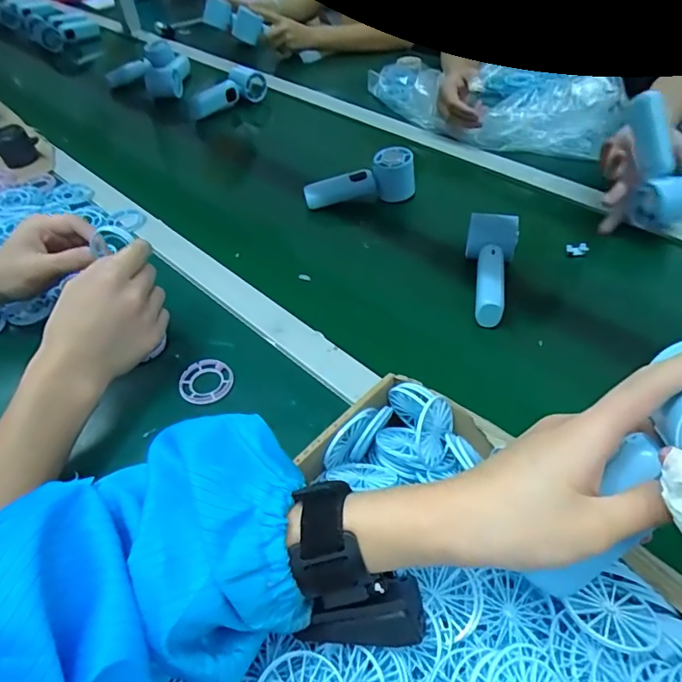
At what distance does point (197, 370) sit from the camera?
527mm

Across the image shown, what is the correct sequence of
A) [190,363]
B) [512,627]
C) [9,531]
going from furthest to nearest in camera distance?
[190,363] → [512,627] → [9,531]

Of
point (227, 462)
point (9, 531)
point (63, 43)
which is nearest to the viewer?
point (9, 531)

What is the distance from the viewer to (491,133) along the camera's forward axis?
808 mm

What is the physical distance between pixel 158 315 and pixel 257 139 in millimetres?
644

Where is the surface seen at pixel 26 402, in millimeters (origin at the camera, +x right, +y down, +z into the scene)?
(-255, 50, 414)

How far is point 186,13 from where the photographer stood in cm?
176.9

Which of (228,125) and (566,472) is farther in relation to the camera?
(228,125)

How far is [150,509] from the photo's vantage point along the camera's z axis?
25.4 cm

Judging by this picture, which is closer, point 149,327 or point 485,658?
point 485,658

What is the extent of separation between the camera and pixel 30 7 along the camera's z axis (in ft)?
5.139

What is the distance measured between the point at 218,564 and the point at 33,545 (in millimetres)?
77

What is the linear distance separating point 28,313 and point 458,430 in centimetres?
53.1

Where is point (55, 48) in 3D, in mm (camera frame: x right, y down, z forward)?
(-762, -780, 1365)

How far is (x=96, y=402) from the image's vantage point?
0.456m

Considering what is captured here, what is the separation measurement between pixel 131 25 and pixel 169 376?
1275 mm

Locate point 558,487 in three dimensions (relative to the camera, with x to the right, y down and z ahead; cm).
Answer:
(9.8, 6.6, 23.1)

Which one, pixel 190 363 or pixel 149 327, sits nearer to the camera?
pixel 149 327

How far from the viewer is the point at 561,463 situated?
23.3 centimetres

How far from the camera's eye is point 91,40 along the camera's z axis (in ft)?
4.624

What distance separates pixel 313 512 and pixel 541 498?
109 millimetres

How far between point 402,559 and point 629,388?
0.130 meters

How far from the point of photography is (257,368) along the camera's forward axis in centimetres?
51.8
